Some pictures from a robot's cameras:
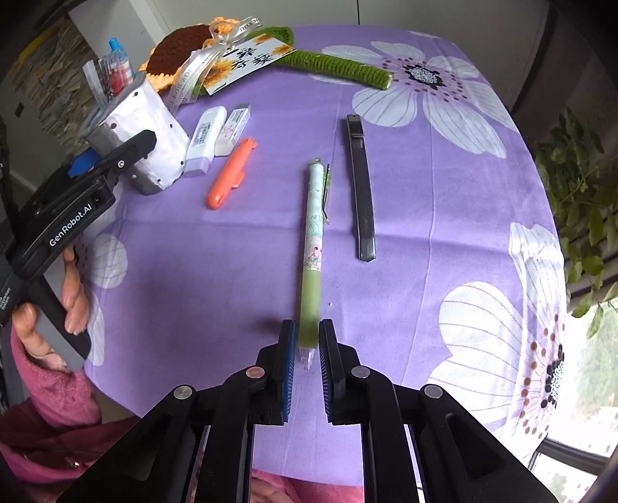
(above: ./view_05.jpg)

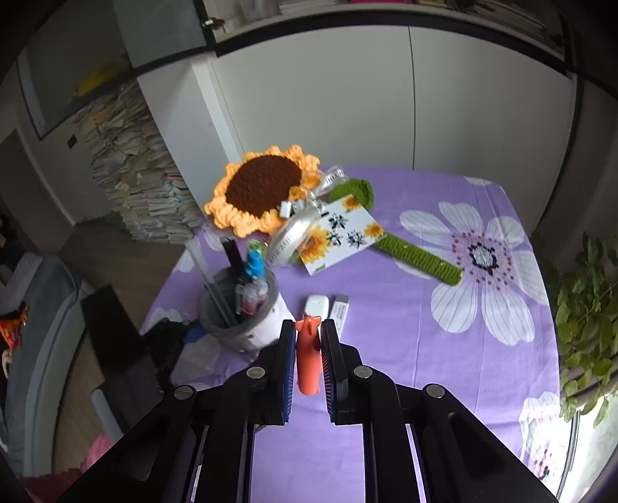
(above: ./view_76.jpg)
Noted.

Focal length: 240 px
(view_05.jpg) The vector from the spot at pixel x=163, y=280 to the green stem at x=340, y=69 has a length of 25 cm.
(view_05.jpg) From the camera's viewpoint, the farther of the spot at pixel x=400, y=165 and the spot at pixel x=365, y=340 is the spot at pixel x=400, y=165.
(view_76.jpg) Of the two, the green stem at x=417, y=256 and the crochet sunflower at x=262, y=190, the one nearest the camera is the green stem.
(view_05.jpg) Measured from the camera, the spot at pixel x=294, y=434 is 11 cm away.
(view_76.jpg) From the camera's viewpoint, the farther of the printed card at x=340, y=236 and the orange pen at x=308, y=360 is the printed card.
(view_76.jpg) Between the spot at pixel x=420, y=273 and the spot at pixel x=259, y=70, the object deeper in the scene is the spot at pixel x=259, y=70.
